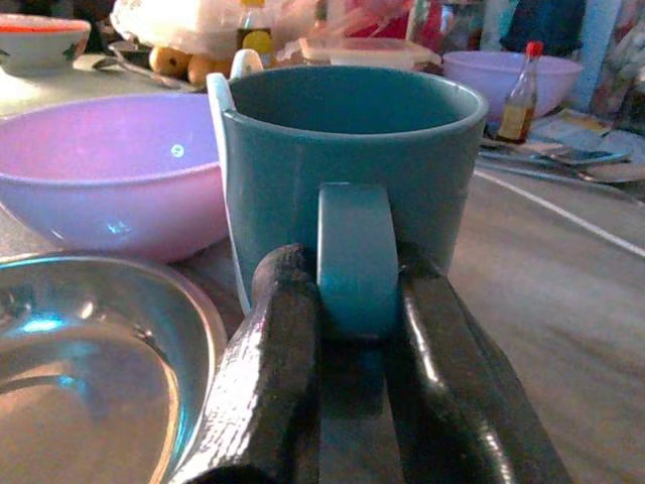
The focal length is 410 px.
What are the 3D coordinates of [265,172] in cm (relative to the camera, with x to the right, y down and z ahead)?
(-1.4, -1.5, 9.6)

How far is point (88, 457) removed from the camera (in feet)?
0.381

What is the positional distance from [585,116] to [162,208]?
0.416 meters

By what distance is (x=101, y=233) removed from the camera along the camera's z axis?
16.2 centimetres

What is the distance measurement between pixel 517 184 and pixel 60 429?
11.57 inches

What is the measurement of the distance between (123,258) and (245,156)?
0.302 feet

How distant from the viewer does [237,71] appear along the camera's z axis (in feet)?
0.467

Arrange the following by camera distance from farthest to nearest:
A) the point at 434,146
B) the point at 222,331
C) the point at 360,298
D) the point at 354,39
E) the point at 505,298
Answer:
the point at 354,39, the point at 505,298, the point at 222,331, the point at 434,146, the point at 360,298

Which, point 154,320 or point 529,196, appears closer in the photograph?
point 154,320

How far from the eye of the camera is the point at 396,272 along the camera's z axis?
0.072 m

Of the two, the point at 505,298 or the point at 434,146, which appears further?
the point at 505,298

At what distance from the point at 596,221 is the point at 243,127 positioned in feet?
0.794

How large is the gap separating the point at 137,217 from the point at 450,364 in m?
0.139

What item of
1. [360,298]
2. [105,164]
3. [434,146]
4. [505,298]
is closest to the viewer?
[360,298]

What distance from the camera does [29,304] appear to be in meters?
0.159

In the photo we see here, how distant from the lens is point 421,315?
0.212 feet

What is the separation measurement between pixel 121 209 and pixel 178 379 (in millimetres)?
68

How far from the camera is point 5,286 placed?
15.8cm

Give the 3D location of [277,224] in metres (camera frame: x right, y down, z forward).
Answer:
(-0.011, -0.003, 0.102)

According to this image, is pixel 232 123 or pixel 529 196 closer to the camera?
pixel 232 123

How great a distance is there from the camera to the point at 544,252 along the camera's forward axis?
219 mm

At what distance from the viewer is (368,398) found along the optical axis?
84 millimetres

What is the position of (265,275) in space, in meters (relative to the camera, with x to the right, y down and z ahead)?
(-0.011, 0.008, 0.081)
